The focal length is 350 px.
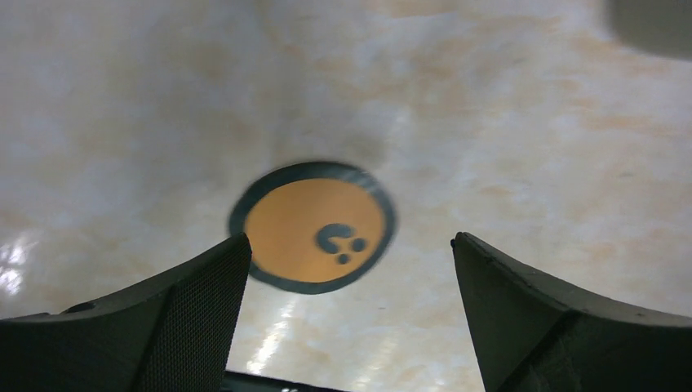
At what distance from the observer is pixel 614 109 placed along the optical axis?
0.677ft

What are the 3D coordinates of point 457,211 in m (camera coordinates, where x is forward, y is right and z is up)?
(0.212, 0.063, -0.009)

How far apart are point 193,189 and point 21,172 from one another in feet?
0.227

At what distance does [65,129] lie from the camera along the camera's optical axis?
14.7 centimetres

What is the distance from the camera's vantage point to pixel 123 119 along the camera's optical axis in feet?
0.495

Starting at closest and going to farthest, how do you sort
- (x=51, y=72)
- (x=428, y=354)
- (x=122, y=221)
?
(x=51, y=72) → (x=122, y=221) → (x=428, y=354)

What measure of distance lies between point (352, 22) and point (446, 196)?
10.7 centimetres

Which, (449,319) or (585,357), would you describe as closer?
(585,357)

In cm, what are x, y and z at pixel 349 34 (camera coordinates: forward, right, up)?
(15.7, -0.1, 7.2)

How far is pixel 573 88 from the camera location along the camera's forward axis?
19.4cm

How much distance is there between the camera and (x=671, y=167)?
0.777ft

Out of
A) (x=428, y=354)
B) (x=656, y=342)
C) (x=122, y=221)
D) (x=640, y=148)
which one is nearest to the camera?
(x=656, y=342)

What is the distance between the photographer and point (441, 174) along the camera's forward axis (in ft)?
0.650

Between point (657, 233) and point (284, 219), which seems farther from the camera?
point (657, 233)

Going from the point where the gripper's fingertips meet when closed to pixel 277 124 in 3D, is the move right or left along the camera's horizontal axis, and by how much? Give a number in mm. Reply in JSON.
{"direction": "left", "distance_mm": 35}

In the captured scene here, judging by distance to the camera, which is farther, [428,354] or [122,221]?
[428,354]

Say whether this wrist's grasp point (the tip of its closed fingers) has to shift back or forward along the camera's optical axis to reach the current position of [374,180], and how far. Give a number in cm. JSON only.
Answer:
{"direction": "forward", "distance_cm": 4.1}

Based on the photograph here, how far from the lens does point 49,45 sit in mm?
134

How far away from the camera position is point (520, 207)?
0.221 metres

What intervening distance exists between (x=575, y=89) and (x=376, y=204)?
128 mm

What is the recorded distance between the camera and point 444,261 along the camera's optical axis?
0.226 m

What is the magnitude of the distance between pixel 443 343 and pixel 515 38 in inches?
8.14

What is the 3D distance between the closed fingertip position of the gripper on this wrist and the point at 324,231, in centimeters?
4.9

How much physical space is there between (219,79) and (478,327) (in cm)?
14.3

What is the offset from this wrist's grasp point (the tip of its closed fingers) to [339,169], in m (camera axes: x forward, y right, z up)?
(0.034, -0.007, 0.033)

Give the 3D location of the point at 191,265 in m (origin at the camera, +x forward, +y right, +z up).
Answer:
(0.106, -0.049, -0.021)

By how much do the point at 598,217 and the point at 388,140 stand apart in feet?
0.554
